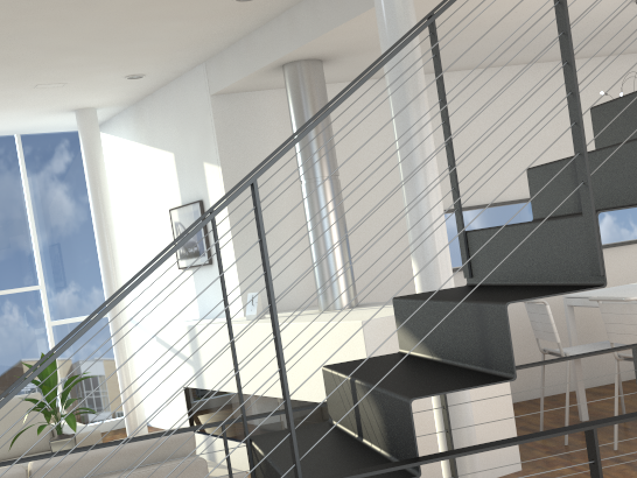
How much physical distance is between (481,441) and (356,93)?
267 cm

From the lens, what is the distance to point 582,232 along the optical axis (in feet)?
7.64

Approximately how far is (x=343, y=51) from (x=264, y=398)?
1.89m

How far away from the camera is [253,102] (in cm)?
644

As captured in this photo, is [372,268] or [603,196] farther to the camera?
[372,268]

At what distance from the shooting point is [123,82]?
670cm

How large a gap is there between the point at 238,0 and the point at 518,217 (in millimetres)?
2690

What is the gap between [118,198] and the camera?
8203 mm

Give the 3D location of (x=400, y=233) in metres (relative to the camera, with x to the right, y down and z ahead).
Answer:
(0.53, -0.03, 6.59)

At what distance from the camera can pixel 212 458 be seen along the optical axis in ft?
20.6

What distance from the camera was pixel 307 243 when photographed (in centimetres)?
646

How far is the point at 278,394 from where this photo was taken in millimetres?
5331

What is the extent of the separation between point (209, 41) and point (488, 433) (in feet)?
8.74

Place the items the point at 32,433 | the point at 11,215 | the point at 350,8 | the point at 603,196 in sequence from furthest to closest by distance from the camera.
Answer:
the point at 11,215, the point at 32,433, the point at 350,8, the point at 603,196

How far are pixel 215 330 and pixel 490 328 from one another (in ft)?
12.5

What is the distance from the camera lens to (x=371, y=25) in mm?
4977

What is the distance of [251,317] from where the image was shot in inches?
232

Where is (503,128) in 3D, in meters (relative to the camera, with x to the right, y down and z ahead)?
(1.21, -0.72, 6.75)

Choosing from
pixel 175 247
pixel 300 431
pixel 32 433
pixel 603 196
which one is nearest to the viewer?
pixel 175 247

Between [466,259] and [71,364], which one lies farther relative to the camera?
[71,364]

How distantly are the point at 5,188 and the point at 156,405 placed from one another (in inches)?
80.1

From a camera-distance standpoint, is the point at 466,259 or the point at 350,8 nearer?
the point at 466,259

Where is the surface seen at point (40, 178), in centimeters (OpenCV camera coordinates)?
(-217, -46, 836)
